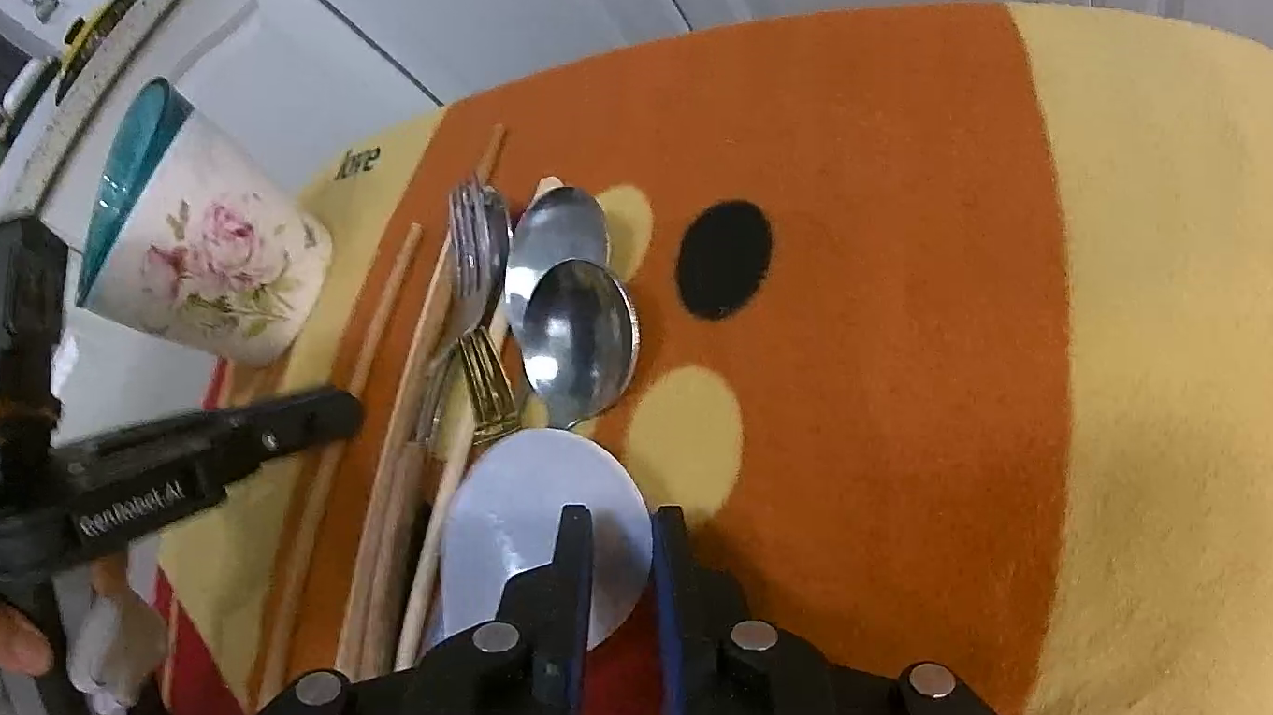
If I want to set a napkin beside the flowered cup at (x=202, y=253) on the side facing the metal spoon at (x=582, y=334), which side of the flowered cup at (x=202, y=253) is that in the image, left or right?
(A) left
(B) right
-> B
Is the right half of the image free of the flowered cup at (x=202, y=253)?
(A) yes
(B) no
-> A
